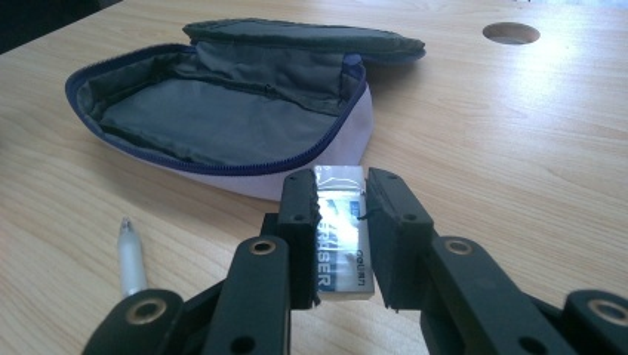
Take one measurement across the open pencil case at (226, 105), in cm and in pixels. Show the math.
Real size ≈ 21.1 cm
Endpoints: (66, 92), (370, 118)
Size in pixels = sqrt((370 - 66)^2 + (118 - 92)^2) = 305 px
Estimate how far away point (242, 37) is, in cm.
27.2
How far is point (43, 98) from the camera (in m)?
0.317
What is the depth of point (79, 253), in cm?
18.6
